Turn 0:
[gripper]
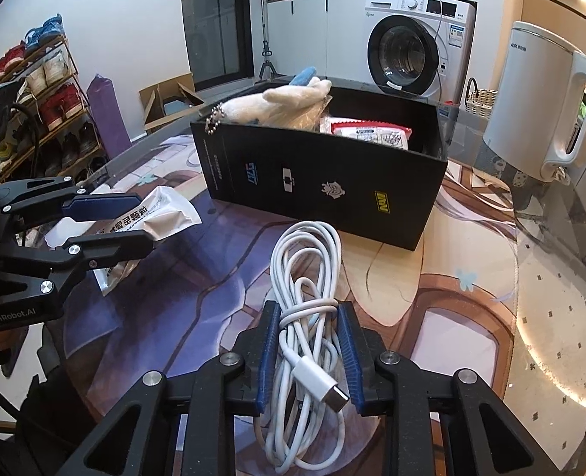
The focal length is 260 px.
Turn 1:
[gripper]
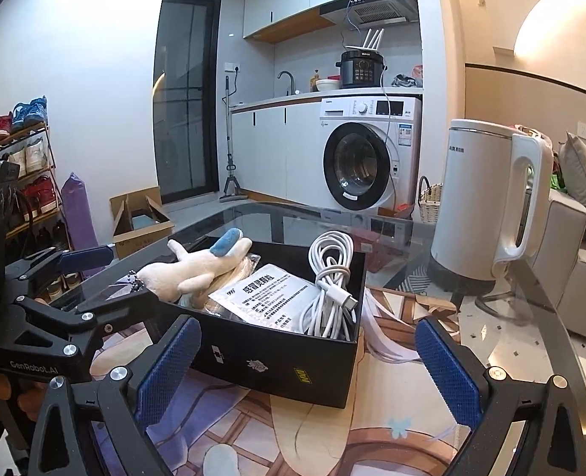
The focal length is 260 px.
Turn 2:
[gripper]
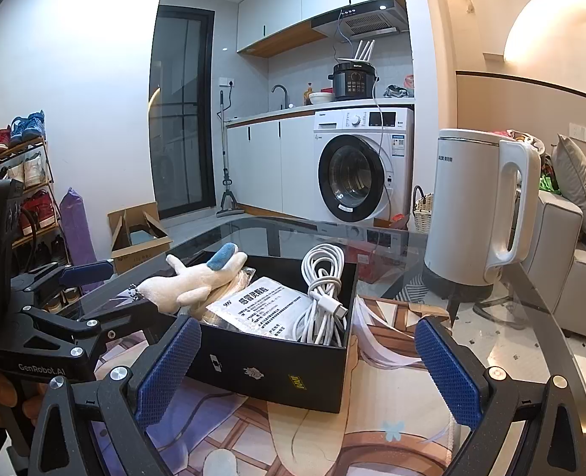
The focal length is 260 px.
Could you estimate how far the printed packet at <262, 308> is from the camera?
roughly 0.196m
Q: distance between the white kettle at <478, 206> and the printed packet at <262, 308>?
roughly 0.306m
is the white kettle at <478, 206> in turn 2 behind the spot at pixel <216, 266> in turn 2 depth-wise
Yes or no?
yes
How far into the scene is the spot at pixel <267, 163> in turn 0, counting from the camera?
roughly 0.172m
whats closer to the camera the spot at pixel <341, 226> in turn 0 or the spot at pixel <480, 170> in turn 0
the spot at pixel <341, 226> in turn 0
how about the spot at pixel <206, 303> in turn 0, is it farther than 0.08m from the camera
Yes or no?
yes
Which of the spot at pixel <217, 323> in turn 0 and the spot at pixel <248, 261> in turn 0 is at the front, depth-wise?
the spot at pixel <217, 323> in turn 0
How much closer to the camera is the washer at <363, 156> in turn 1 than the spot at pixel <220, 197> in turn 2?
1.023m
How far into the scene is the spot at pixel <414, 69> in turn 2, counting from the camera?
roughly 0.992m
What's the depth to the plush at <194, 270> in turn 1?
roughly 0.204m
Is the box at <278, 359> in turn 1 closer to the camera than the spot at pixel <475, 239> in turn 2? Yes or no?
yes
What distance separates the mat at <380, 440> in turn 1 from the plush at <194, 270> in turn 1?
roughly 0.194m
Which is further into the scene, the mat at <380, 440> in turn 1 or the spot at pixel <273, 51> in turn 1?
the spot at pixel <273, 51> in turn 1
